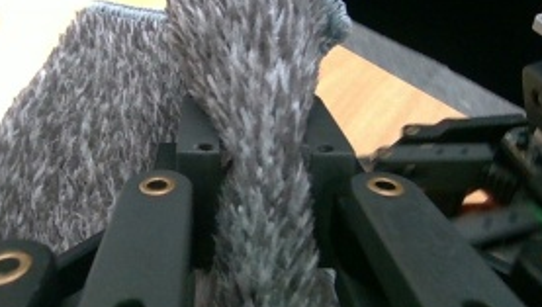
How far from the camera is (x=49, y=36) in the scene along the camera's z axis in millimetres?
355

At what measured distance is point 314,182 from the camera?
8.9cm

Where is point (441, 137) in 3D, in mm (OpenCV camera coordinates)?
(82, -8, 217)

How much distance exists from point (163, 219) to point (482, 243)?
0.147 meters

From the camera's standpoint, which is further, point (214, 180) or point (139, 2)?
point (139, 2)

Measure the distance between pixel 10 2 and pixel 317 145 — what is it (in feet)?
1.342

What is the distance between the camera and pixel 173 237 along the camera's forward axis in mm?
64

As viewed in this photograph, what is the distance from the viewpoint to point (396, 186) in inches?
3.20

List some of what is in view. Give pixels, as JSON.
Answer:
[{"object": "grey knitted cloth", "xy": [100, 149]}]

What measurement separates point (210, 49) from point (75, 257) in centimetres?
5.3

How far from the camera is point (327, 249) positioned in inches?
3.42

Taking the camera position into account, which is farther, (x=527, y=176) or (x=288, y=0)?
(x=527, y=176)

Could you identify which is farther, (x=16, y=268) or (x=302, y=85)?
(x=302, y=85)

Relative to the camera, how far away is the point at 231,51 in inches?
3.75

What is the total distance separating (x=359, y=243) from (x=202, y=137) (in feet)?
0.123

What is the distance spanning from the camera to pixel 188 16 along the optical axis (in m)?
0.098

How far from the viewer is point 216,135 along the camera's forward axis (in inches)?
3.59

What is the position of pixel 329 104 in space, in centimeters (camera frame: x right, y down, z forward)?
(4.9, -4.3, 37.3)
